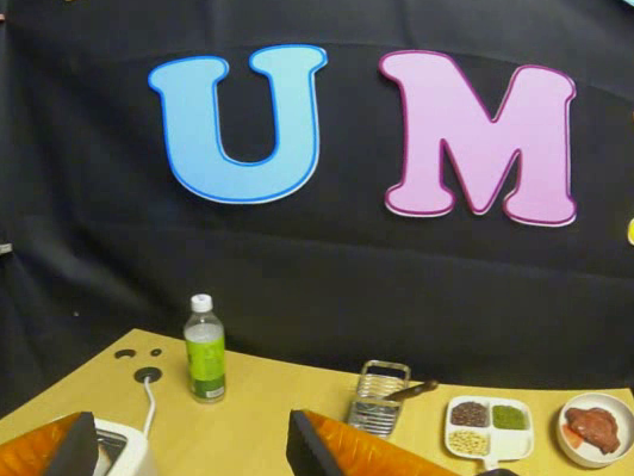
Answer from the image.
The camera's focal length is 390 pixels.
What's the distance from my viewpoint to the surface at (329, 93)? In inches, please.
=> 24.4 in
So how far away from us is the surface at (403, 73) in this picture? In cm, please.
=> 59.0 cm
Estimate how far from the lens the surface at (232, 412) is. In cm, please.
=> 55.8 cm
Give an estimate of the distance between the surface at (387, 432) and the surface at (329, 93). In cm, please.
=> 61.0 cm
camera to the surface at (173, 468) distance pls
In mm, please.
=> 417 mm
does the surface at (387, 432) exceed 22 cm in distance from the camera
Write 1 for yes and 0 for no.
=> 1
